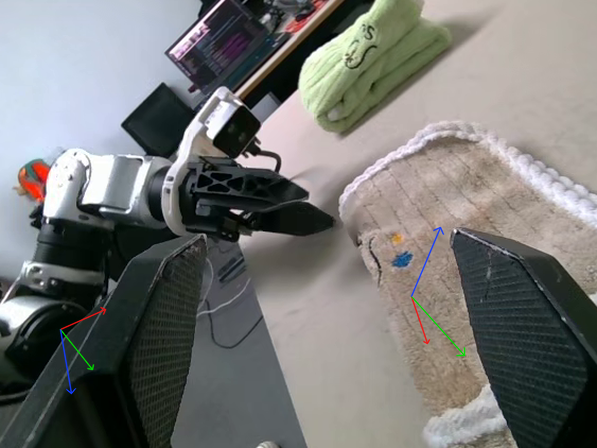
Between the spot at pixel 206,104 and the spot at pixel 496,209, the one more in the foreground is the spot at pixel 496,209.
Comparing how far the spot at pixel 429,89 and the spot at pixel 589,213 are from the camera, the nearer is the spot at pixel 589,213.
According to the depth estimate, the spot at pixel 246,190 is 28.7cm from the camera.
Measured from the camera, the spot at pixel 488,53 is 33.4cm away.
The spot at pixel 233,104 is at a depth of 32.8cm.
